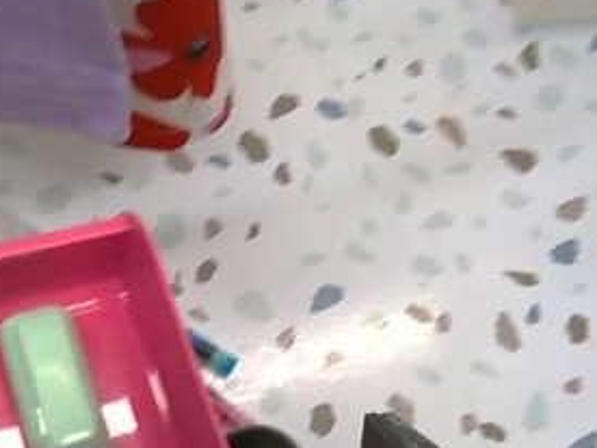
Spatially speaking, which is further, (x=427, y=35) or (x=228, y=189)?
(x=427, y=35)

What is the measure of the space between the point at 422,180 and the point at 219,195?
0.110 m

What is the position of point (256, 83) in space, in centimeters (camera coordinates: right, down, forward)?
(-2.4, -7.5, 46.1)

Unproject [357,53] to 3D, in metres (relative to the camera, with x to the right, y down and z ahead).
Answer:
(0.032, -0.094, 0.483)

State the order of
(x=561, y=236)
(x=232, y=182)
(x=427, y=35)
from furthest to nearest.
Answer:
(x=427, y=35) > (x=561, y=236) > (x=232, y=182)

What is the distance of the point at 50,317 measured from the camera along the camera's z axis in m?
0.248

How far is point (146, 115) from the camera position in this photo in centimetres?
31.8

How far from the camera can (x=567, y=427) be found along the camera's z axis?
1.384 feet

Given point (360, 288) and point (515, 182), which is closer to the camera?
point (360, 288)

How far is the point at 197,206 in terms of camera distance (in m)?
0.425

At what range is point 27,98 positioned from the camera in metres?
0.231

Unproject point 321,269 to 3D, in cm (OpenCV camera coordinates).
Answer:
(1.1, 2.3, 42.7)

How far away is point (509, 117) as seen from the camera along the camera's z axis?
488 millimetres

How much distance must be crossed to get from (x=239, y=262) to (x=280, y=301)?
0.028 metres

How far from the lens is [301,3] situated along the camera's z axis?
48.8 cm

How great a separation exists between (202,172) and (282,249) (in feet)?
0.189

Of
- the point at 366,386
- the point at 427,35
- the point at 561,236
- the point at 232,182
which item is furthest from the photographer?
the point at 427,35

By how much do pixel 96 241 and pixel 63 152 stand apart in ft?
0.600

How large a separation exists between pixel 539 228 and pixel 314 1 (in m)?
0.178

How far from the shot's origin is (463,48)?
0.500 meters

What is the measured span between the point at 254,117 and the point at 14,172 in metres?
0.128

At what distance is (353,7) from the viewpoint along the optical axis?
49.5 centimetres
